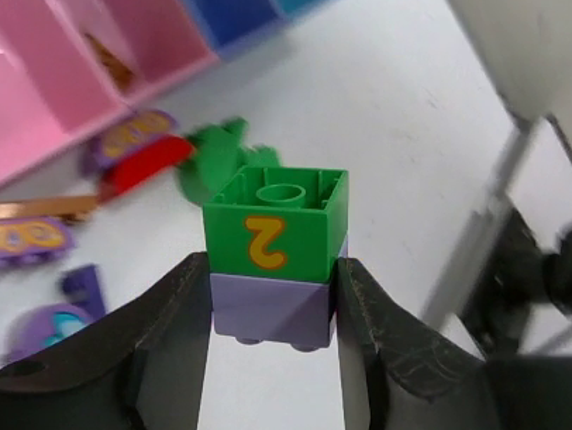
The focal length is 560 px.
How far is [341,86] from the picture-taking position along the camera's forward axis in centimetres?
52.6

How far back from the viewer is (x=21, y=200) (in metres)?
0.29

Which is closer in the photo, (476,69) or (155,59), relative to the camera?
(155,59)

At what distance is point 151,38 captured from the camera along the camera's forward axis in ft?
1.19

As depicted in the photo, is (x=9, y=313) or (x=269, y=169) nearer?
(x=269, y=169)

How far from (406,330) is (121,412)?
0.152 feet

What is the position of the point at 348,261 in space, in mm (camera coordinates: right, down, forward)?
(16, 12, 138)

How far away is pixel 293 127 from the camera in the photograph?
1.564ft

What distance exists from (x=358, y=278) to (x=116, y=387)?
0.214 ft

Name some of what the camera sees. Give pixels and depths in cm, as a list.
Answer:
- lavender block [272,308]: 14.4 cm
- green block [278,227]: 13.5 cm

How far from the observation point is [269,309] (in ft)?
0.47

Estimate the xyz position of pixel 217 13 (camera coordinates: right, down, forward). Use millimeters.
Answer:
(-52, -153, 417)

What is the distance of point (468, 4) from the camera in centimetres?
77.1

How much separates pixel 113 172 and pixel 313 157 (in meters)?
0.20

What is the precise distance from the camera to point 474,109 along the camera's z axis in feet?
2.24

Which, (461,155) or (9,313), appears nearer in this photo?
(9,313)

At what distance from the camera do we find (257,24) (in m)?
0.40
